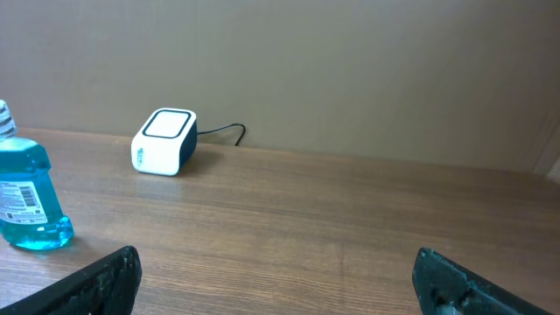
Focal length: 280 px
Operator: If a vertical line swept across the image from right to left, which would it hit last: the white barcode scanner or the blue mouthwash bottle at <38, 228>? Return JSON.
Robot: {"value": "the blue mouthwash bottle"}
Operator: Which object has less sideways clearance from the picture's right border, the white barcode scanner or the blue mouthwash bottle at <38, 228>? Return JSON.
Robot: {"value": "the white barcode scanner"}
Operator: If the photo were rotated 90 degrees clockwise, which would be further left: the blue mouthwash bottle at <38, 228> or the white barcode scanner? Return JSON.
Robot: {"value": "the blue mouthwash bottle"}
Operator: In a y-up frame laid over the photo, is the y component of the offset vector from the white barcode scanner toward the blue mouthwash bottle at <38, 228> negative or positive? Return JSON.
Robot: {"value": "negative"}
